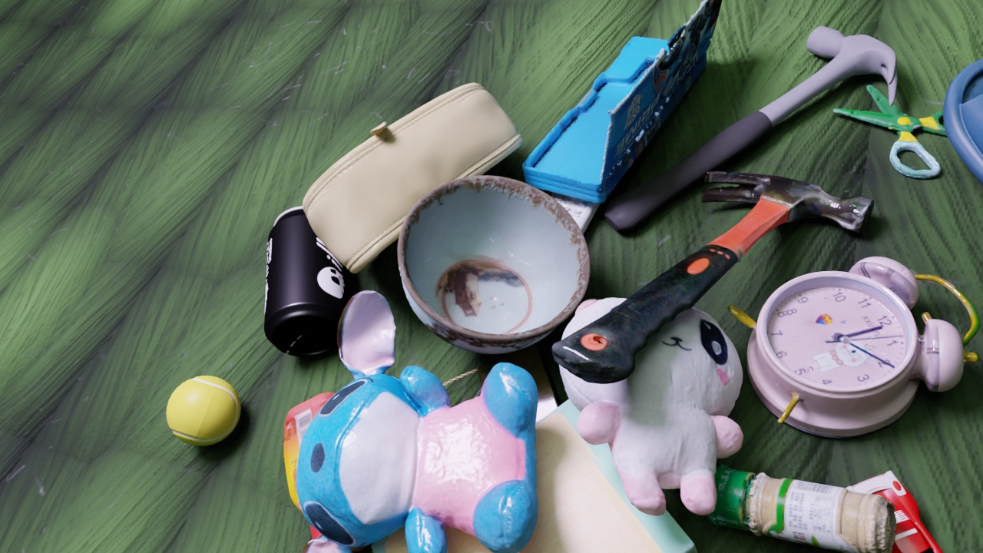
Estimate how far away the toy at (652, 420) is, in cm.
50.2
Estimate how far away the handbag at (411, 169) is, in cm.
69.6
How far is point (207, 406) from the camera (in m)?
0.634
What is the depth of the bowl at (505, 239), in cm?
60.8
